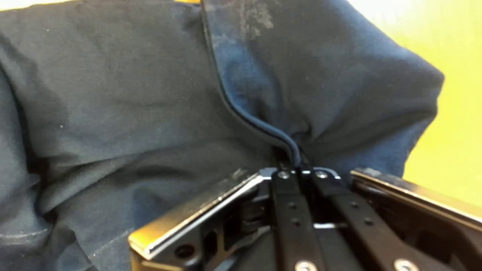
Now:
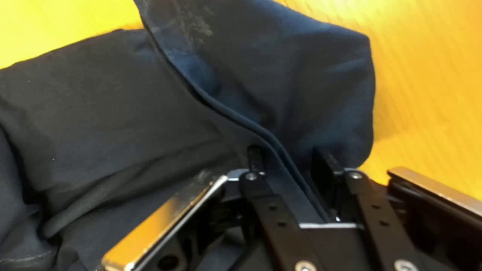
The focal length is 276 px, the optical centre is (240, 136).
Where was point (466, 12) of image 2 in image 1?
out of view
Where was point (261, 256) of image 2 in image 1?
on the gripper
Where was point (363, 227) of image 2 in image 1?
on the gripper
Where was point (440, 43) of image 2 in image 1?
out of view
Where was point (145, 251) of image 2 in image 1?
on the gripper
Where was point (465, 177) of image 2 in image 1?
out of view
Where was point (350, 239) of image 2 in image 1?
on the gripper
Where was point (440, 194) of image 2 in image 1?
on the gripper
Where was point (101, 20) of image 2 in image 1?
out of view
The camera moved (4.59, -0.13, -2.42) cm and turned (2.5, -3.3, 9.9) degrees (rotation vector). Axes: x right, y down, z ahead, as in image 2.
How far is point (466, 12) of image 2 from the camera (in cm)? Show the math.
Match in image 1: out of view, so can't triangulate
Depth ≈ 16.8 cm
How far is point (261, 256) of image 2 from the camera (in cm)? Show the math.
Match in image 1: it moves with the camera, so can't triangulate
Depth ≈ 8.1 cm
